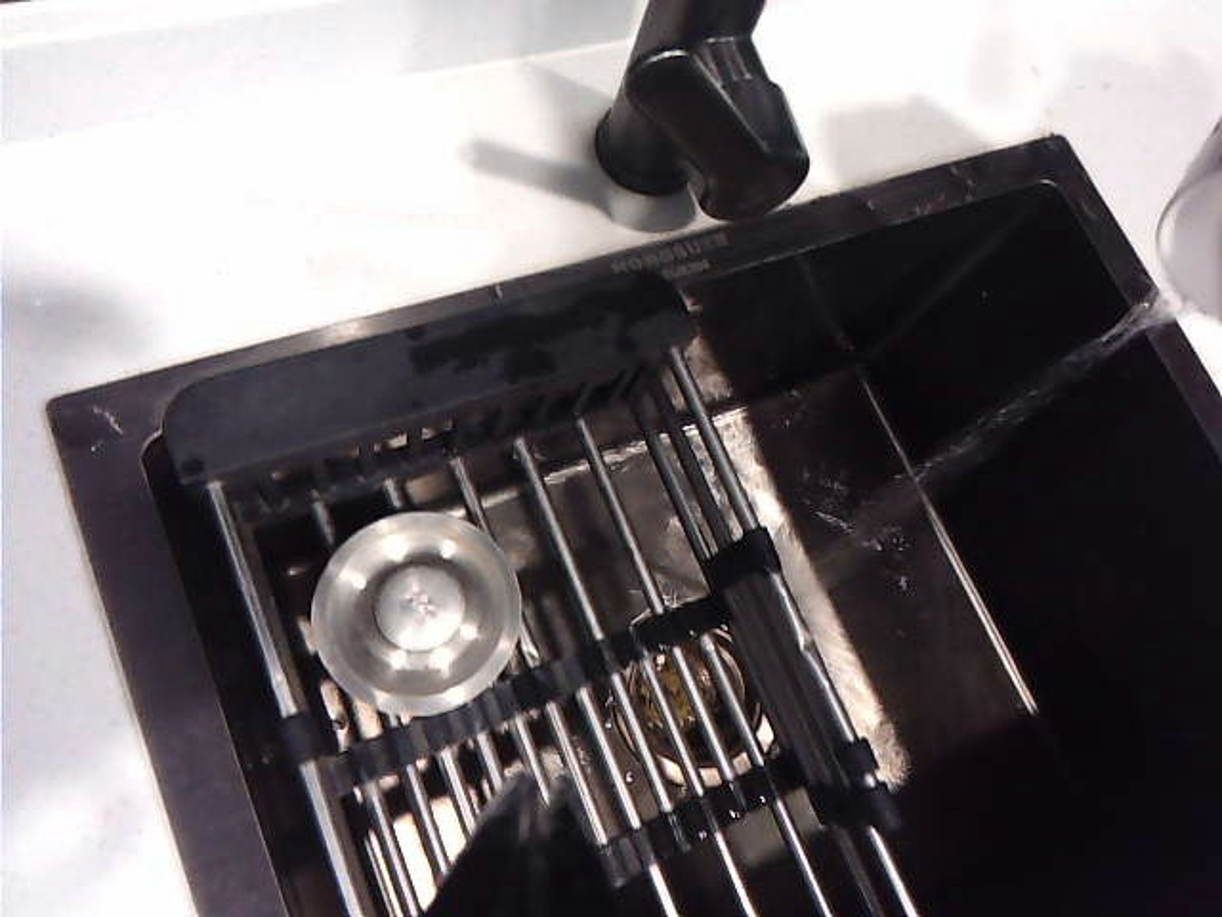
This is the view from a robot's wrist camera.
Q: Does the width of the round steel strainer lid @ (417,600) exceed 4 centimeters? Write 1 for yes and 0 for no.
A: 1
Q: How far is the round steel strainer lid @ (417,600) from where the picture was taken (centimeters)?
A: 36.3
